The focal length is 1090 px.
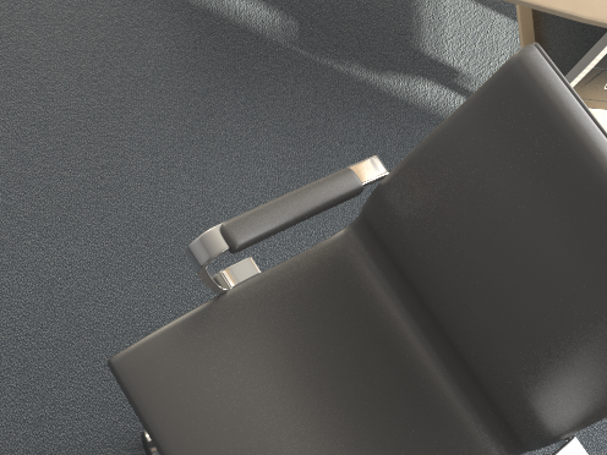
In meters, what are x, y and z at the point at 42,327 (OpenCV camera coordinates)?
(-0.55, 0.21, 2.28)

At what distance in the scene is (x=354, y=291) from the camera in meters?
1.93

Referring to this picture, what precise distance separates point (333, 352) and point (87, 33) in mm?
1117

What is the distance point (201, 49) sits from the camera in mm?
2607

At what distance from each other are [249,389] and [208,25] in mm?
1159

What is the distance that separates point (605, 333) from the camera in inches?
61.8

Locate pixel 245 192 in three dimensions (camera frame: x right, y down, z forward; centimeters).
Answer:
(-13, -8, 250)

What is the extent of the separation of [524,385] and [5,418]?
107 centimetres

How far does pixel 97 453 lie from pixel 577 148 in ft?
3.95

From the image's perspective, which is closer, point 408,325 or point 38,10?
point 408,325

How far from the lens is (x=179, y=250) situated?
94.9 inches

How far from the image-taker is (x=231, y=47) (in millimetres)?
2629

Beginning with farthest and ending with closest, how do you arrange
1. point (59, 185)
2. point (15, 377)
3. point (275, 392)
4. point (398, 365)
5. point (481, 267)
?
point (59, 185)
point (15, 377)
point (398, 365)
point (275, 392)
point (481, 267)

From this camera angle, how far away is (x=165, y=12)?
2.62 m

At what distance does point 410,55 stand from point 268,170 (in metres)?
0.51

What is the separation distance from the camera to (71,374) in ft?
7.40

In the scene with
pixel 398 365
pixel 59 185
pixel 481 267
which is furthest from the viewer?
pixel 59 185

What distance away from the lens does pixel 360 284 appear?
194 centimetres

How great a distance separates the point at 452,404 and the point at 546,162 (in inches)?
21.2

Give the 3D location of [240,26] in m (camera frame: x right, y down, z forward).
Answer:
(-0.16, -0.50, 2.66)

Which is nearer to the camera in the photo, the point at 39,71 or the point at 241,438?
the point at 241,438

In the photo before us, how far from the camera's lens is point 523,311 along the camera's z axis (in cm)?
165

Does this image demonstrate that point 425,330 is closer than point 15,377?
Yes
